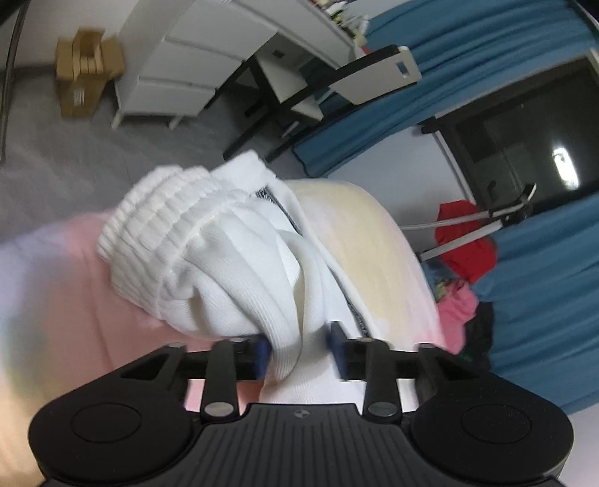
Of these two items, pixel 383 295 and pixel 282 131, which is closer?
pixel 383 295

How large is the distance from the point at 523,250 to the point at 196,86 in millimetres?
1846

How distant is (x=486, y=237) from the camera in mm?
1138

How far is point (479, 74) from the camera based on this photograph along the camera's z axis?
3.575 feet

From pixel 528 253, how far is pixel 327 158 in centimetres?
141.1

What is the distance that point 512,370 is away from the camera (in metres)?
1.375

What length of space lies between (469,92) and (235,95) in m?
1.447

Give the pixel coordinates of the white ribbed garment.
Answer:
[209, 259]

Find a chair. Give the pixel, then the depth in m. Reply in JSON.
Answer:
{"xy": [336, 82], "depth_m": 0.945}

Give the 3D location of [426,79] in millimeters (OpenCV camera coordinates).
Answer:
(736, -1067, 1268)

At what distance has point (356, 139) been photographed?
5.343 ft

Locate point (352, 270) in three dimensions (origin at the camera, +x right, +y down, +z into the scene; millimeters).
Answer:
(80, 14, 431)

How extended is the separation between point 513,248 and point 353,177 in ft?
3.729

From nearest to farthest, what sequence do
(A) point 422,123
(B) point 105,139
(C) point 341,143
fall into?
1. (B) point 105,139
2. (A) point 422,123
3. (C) point 341,143

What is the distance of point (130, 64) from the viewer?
65.9 cm

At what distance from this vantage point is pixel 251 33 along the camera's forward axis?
2.329ft

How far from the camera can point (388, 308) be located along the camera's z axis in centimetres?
46.8

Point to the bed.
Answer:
[75, 299]

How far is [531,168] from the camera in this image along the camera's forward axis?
4.034 feet

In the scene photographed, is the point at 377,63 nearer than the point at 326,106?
Yes
